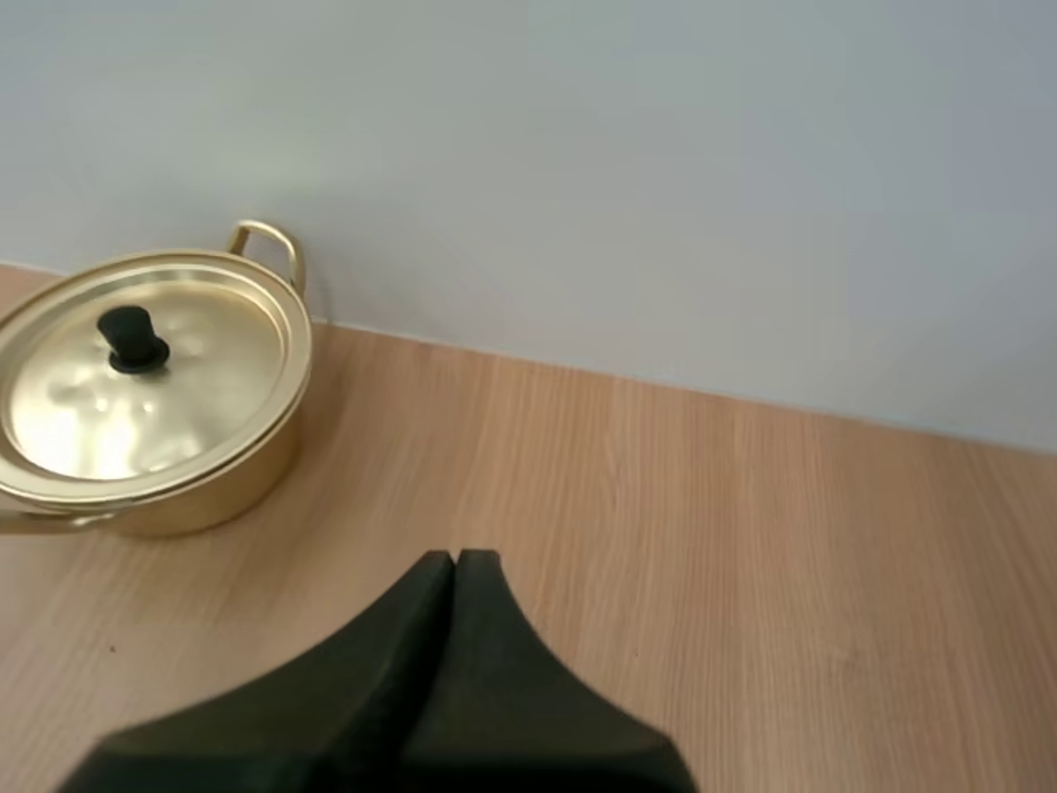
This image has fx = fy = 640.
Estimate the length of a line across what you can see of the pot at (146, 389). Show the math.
Actual size: about 16.5 cm
Opposite edges: (156, 253), (156, 536)
Size in the image = 536 - 253 = 283 px
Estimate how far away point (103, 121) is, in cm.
35.6
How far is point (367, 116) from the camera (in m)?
0.325
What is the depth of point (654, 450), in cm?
40.6
